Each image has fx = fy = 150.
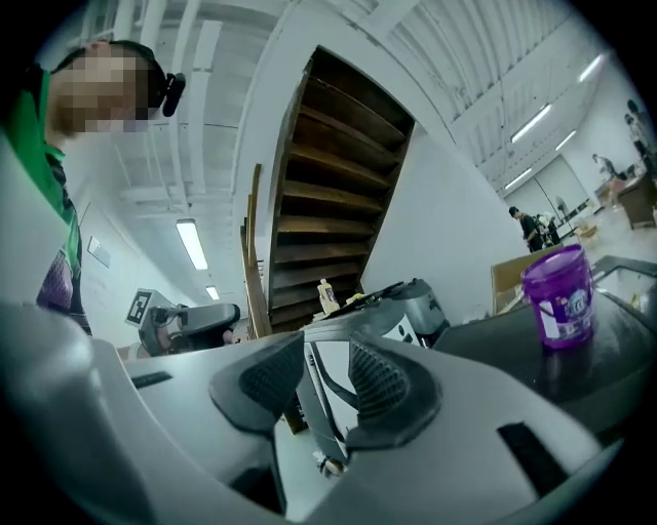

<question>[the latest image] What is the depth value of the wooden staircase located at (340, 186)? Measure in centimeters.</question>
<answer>133.3 cm</answer>
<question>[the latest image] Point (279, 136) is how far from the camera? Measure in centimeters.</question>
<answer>89.0 cm</answer>
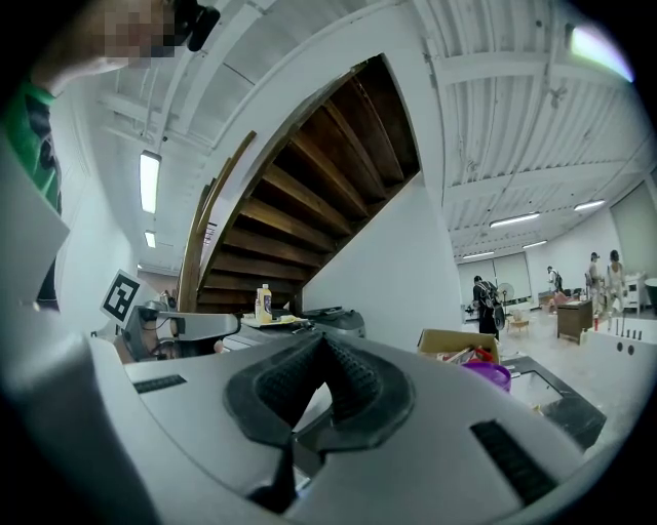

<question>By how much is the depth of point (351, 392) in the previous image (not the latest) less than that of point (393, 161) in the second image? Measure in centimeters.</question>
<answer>74.7 cm</answer>
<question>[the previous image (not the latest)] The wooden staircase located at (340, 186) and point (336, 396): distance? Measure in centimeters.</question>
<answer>148.8 cm</answer>
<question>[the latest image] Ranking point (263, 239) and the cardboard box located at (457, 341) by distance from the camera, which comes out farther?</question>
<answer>point (263, 239)</answer>
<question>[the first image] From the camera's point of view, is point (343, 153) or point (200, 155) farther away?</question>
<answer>point (343, 153)</answer>
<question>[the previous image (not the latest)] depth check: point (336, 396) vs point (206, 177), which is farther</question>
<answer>point (206, 177)</answer>
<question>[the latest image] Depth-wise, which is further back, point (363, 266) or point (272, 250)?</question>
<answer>point (363, 266)</answer>
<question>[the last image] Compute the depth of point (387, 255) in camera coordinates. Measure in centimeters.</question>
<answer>157.0 cm</answer>
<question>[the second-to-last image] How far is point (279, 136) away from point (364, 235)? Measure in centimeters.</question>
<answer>129.4 cm</answer>
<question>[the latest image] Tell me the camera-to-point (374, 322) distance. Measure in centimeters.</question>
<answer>152.8 cm</answer>
